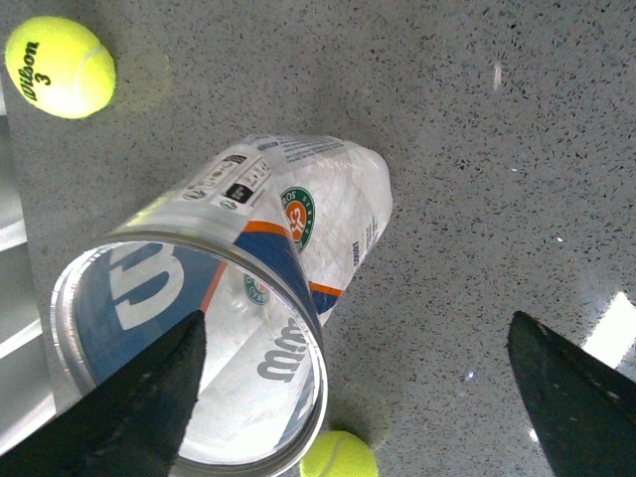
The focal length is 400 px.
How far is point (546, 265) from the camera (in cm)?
26.0
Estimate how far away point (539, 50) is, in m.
0.22
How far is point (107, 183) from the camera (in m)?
0.37
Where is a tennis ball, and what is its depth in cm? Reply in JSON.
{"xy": [61, 67], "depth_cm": 27.8}
